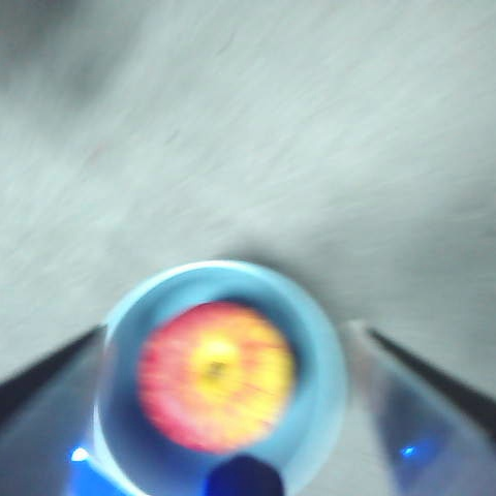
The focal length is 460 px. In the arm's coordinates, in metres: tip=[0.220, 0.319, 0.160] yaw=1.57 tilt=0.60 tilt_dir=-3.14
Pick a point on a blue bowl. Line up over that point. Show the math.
Blue bowl: at (145, 464)
Going straight down, the gripper lands at: (236, 342)
Gap right in the image ≈ -0.044 m
Gap up in the image ≈ -0.058 m
Image right, in the arm's axes = (cos(yaw), sin(yaw)) = (cos(1.57), sin(1.57)) = (0.001, 1.000)
Image up, in the arm's axes = (-sin(yaw), cos(yaw)) = (-1.000, 0.001)
Move = gap right · image right + gap up · image up = -0.044 · (0.001, 1.000) + (-0.058) · (-1.000, 0.001) = (0.058, -0.044) m
New position = tip + move = (0.220, 0.319) + (0.058, -0.044) = (0.278, 0.275) m
Distance to move = √(0.058² + (-0.044)²) = 0.073 m
Lined up already (within 0.02 m)? 0.073 ≥ 0.02, so no
